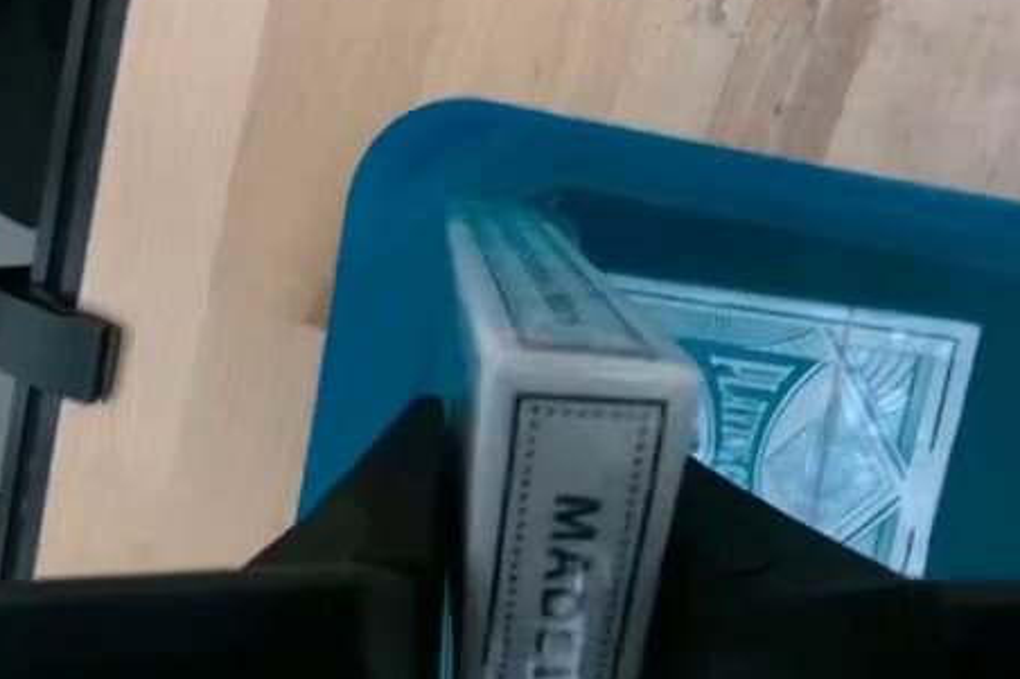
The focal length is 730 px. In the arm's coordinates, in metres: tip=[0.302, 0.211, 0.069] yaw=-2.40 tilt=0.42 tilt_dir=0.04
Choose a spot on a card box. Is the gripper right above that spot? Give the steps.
Card box: at (569, 490)
Going straight down, the gripper lands at: (582, 361)
Error right in the picture ≈ 0.014 m
Error up in the picture ≈ 0.005 m, ignoring height (the point only appears below the landing spot because of the viewpoint)
Picture right, in the arm's axes = (cos(yaw), sin(yaw)) = (cos(-2.40), sin(-2.40)) = (-0.737, -0.675)
Picture up, in the arm's axes = (-sin(yaw), cos(yaw)) = (0.675, -0.737)
Move = error right · picture right + error up · picture up = 0.014 · (-0.737, -0.675) + 0.005 · (0.675, -0.737) = (-0.007, -0.013) m
New position = tip + move = (0.302, 0.211) + (-0.007, -0.013) = (0.295, 0.198) m
Distance to move = √((-0.007)² + (-0.013)²) = 0.015 m
Lined up (within 0.02 m)? 0.015 < 0.02, so yes
